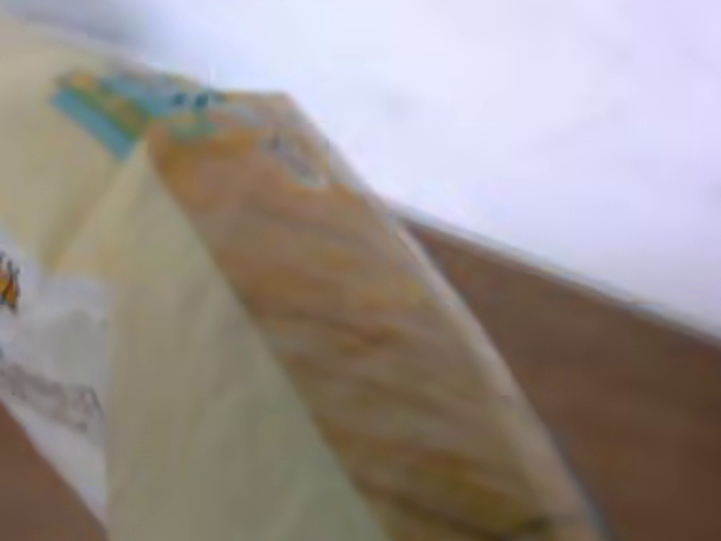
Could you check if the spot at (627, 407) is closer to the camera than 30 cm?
no
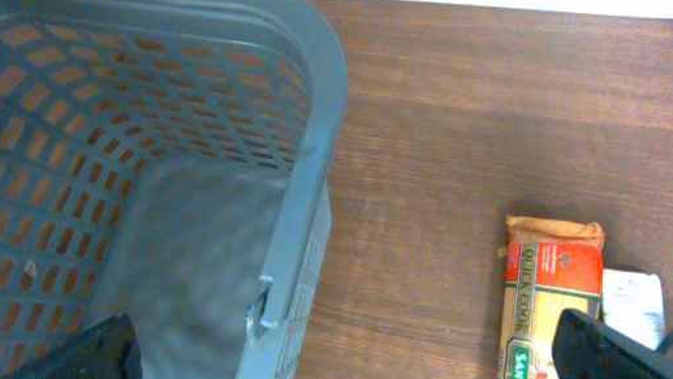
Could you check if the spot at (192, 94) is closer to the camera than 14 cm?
no
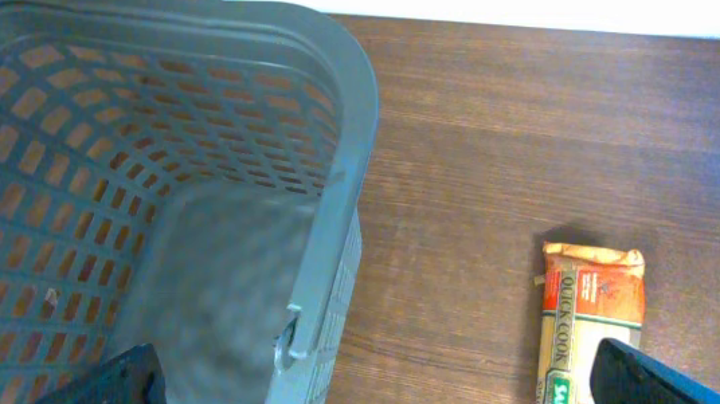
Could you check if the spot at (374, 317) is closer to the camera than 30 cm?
no
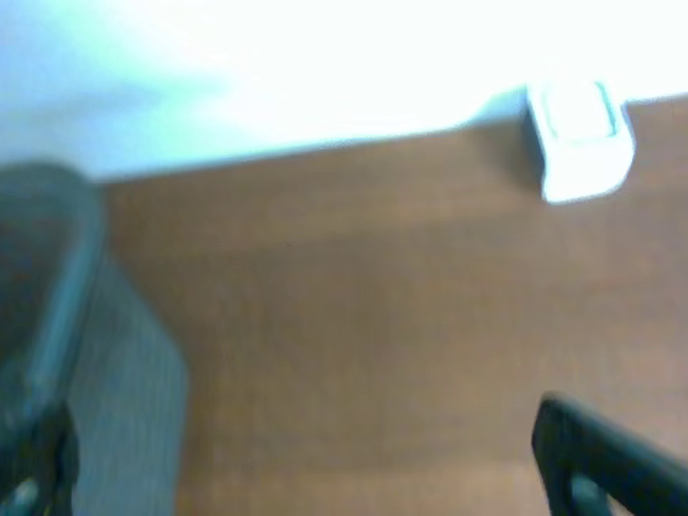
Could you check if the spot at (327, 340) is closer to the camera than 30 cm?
no
